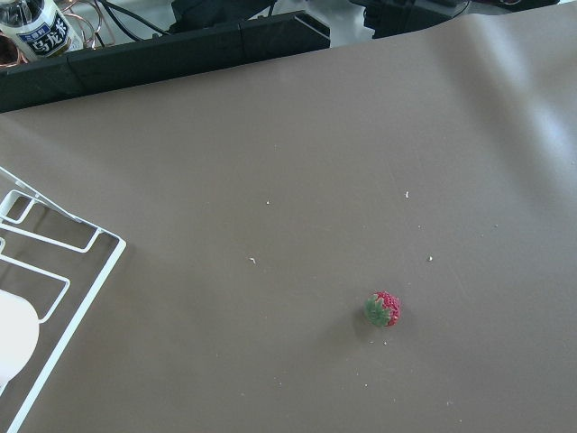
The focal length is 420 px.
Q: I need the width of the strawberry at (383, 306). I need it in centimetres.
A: Around 3.1 cm
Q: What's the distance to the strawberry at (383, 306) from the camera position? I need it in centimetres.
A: Around 37.5 cm
